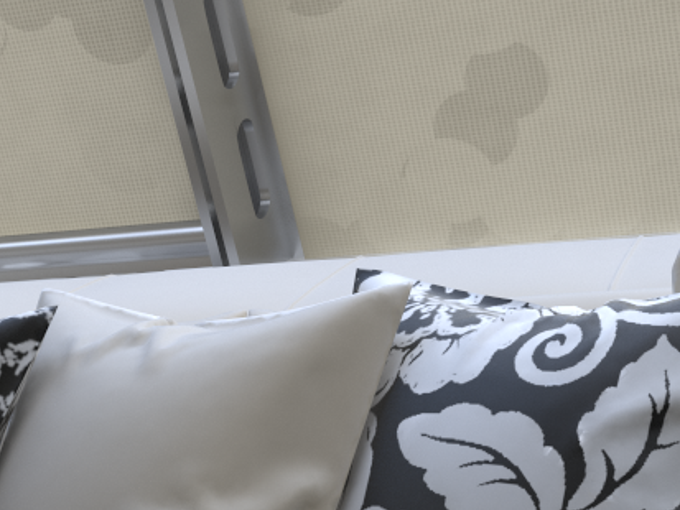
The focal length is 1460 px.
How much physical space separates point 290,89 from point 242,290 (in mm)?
963

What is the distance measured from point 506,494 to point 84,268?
2048 mm

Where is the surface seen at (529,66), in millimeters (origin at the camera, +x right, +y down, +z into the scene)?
(379, -377, 2896)

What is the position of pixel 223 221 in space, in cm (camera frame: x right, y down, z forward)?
(-24, -7, 296)

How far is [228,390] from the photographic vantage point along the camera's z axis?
1557 mm

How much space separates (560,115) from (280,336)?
58.3 inches

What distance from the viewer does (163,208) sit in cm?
328

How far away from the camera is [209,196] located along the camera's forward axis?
10.1 feet

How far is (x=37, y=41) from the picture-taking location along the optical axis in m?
3.17

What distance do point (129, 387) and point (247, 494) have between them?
0.19m

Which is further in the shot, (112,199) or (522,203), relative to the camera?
(112,199)

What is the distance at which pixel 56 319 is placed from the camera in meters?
1.83

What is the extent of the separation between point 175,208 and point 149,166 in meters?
0.11

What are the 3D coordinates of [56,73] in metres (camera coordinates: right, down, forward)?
(-0.62, -0.40, 3.19)

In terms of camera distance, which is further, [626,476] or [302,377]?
[302,377]

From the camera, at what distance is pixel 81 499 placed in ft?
5.10

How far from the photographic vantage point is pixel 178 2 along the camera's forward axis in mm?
2793

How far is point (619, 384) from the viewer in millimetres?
1408

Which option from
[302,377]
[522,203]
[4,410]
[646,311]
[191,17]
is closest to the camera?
[646,311]

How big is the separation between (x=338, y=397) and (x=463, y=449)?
0.18 metres

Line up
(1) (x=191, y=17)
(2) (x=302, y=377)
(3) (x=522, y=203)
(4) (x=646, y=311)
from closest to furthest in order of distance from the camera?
(4) (x=646, y=311) → (2) (x=302, y=377) → (1) (x=191, y=17) → (3) (x=522, y=203)

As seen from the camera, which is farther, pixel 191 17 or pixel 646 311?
pixel 191 17

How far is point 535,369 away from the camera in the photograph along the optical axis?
1.46 m
